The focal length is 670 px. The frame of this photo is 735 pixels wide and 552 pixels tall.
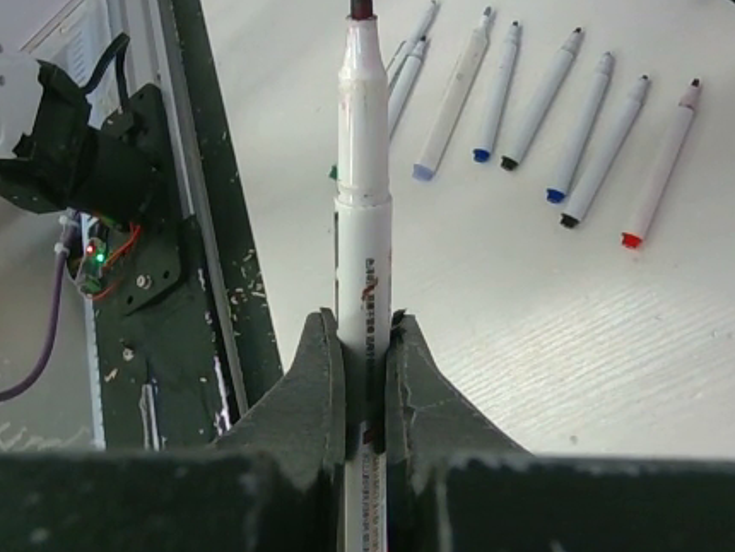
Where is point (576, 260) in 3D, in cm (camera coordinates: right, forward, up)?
(10.2, 32.4, 0.8)

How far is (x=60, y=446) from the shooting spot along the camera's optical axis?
1.672 feet

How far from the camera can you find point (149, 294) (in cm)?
48.4

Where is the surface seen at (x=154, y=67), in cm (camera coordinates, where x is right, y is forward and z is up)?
(-18.7, 58.0, 18.3)

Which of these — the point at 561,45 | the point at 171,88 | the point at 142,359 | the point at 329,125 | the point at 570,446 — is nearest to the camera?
the point at 570,446

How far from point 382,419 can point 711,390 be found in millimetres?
238

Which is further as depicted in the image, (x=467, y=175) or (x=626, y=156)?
(x=467, y=175)

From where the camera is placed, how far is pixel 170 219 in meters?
0.49

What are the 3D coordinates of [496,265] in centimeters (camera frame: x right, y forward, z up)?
(6.7, 34.8, 0.6)

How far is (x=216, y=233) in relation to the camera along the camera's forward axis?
1.611 feet

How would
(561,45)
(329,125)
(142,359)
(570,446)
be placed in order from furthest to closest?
(142,359)
(329,125)
(561,45)
(570,446)

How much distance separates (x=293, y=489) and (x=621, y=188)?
12.20 inches

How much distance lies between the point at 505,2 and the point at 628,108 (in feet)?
0.37

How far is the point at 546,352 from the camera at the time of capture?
0.32 meters

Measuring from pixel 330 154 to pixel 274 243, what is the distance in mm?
70

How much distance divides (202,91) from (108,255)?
153 mm

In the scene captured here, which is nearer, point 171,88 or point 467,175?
point 467,175

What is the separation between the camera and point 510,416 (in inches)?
12.75

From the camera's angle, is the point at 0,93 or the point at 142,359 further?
the point at 142,359

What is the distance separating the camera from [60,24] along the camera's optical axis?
706mm

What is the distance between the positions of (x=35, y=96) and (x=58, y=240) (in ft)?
0.70

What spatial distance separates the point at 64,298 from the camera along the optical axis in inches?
22.11

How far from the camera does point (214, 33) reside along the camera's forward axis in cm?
54.8
